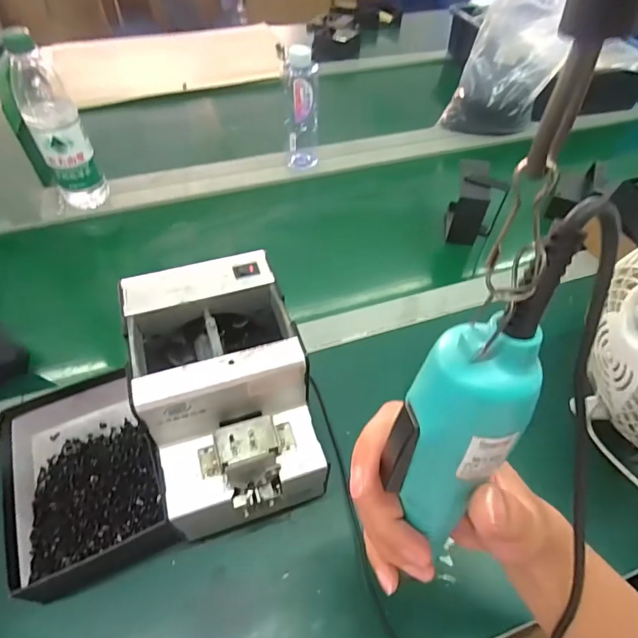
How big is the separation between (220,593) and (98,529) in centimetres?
11.4

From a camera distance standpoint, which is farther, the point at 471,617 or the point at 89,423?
the point at 89,423

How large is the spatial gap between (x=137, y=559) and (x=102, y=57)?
121.0 centimetres

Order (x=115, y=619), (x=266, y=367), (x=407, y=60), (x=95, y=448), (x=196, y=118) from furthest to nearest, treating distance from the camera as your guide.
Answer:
(x=196, y=118) → (x=407, y=60) → (x=95, y=448) → (x=115, y=619) → (x=266, y=367)

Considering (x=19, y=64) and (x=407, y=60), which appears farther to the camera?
(x=407, y=60)

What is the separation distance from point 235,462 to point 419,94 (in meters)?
1.261

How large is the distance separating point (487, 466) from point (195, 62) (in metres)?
1.386

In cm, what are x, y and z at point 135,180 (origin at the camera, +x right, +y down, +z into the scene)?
(-29.0, -21.8, 68.3)

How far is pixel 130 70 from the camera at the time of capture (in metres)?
1.155

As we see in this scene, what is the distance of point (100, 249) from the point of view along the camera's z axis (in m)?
0.680

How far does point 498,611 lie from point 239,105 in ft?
4.906

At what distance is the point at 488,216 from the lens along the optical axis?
1.970ft

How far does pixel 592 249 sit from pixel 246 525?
0.573 meters

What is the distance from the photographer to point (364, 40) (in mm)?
1244

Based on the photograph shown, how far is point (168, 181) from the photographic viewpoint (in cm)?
70.4

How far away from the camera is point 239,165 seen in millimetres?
739

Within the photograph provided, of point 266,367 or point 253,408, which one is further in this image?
point 253,408

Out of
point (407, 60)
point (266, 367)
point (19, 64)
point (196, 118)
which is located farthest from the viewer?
point (196, 118)

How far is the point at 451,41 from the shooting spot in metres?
1.085

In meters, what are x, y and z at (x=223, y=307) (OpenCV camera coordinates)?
(-0.082, -0.010, 0.370)

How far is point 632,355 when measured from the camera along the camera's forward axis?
0.349 metres

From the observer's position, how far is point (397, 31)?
1.267m

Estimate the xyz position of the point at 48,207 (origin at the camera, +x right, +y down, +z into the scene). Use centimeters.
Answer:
(-41.0, -16.9, 65.5)
